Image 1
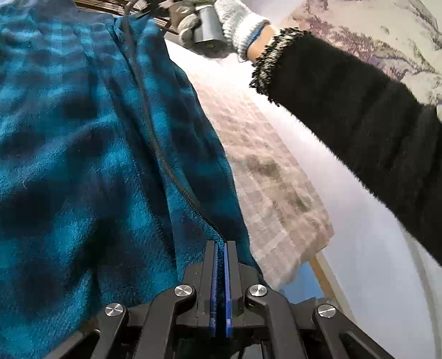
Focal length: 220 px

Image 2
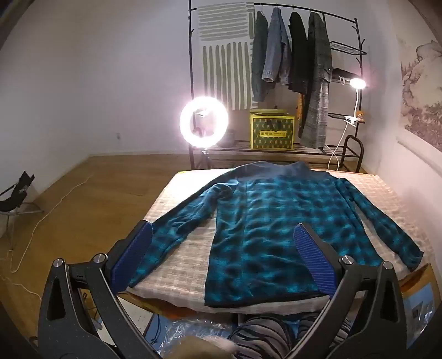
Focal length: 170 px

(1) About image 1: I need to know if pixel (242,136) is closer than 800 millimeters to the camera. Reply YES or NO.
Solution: YES.
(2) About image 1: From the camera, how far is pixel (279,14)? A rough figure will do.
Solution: 965 millimeters.
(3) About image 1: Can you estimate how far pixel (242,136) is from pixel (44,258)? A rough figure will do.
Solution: 378 millimeters.
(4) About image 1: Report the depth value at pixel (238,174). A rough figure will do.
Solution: 313 millimeters.
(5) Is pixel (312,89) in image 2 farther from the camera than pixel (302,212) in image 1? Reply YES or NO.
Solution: YES.
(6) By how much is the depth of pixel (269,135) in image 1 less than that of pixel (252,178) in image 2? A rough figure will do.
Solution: 195 millimeters.
